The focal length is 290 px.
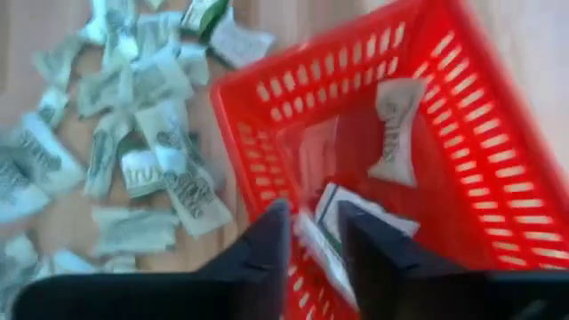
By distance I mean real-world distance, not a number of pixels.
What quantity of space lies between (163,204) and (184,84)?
0.253 ft

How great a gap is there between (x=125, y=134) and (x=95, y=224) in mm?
63

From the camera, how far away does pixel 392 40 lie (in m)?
0.137

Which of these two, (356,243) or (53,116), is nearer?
(356,243)

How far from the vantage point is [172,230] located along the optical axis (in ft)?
0.573

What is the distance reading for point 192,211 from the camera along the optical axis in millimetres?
170

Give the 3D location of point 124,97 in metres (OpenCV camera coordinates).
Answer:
(-0.108, -0.041, 0.186)

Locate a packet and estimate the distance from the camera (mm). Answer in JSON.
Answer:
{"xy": [322, 228], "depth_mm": 156}

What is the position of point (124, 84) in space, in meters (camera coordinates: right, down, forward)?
(-0.107, -0.050, 0.185)

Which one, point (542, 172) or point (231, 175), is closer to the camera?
point (542, 172)

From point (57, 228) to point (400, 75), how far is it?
242mm

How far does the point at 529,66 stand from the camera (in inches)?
6.40

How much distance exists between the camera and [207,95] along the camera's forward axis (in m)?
0.191

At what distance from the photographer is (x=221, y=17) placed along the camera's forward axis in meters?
0.190

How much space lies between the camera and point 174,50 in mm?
182

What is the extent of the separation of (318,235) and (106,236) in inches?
5.39

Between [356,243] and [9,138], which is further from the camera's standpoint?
[9,138]

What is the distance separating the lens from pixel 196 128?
189mm
